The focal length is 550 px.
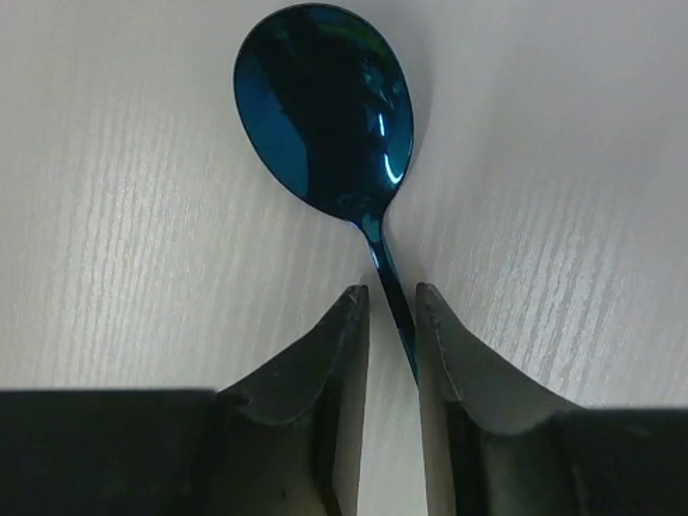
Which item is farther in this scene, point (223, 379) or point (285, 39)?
point (223, 379)

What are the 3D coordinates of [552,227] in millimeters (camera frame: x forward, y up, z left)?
(137, 8, -54)

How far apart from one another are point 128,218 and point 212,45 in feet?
0.166

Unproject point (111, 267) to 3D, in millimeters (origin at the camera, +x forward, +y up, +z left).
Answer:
(154, -2, 63)

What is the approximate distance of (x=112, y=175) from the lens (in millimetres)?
147

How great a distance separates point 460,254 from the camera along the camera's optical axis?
5.58 inches

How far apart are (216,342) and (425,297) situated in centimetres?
6.2

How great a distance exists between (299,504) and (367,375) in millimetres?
94

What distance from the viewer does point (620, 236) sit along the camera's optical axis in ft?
0.446

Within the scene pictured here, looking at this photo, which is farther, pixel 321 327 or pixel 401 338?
pixel 401 338

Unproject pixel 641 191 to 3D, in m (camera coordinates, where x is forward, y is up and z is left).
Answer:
(0.132, 0.017, -0.075)

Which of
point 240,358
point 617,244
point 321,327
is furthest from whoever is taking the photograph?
point 240,358

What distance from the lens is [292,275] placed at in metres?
0.148

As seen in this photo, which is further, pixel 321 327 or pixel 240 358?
pixel 240 358

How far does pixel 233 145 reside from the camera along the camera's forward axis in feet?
0.462

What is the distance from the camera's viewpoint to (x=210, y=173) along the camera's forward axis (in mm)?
143

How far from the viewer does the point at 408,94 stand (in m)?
0.129

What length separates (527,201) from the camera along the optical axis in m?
0.136

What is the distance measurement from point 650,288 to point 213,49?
12.8 centimetres

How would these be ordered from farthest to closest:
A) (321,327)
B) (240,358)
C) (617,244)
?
(240,358), (617,244), (321,327)

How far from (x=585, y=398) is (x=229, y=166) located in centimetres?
11.5

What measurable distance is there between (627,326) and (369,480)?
8.5 cm

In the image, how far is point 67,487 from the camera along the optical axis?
0.033 m
